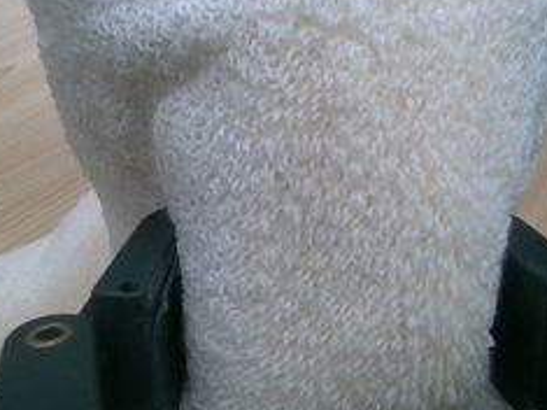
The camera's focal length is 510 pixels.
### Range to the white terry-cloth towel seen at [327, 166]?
2.8 inches.

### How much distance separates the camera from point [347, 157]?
2.7 inches.

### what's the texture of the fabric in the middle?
fuzzy, with lots of little loops

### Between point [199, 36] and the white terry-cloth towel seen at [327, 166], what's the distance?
1.0 inches.

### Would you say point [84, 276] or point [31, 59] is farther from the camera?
Point [31, 59].

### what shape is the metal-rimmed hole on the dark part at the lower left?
it's round, though it looks oval from this angle.

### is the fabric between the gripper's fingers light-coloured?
yes, it's off-white

